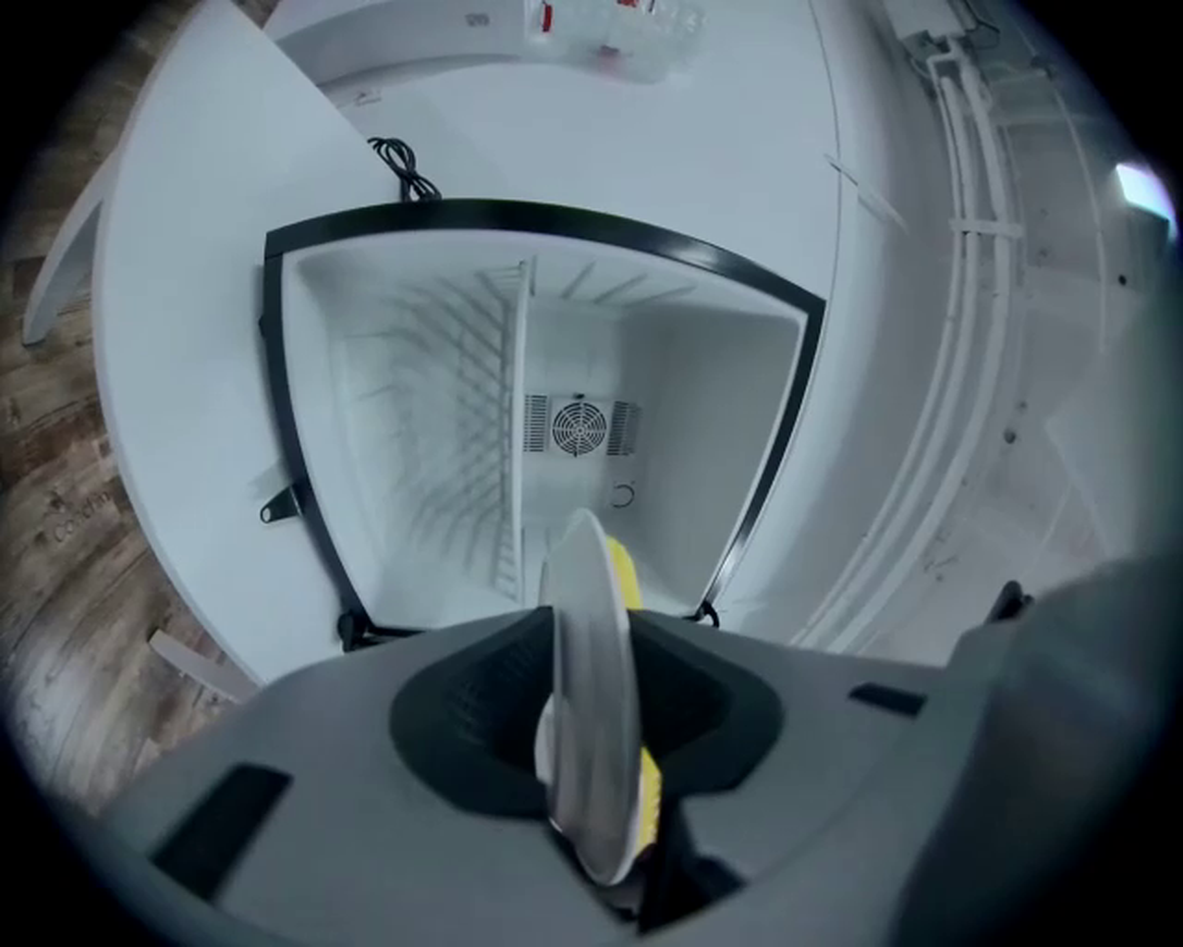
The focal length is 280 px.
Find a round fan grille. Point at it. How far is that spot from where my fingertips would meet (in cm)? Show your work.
Where the fingertips would meet: at (609, 601), depth: about 11.0 cm
Round fan grille: at (581, 426), depth: about 40.1 cm
Ahead = object depth - fingertip depth = 40.1 - 11.0 = 29.1 cm
Right of the fingertips: about -2.2 cm
Down from the fingertips: about -12.2 cm
Total distance = sqrt(ahead^2 + right^2 + down^2) = sqrt(29.1^2 + (-2.2)^2 + (-12.2)^2) = 31.6 cm
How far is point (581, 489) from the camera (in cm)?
46.2
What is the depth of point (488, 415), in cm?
37.6
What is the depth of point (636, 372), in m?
0.390
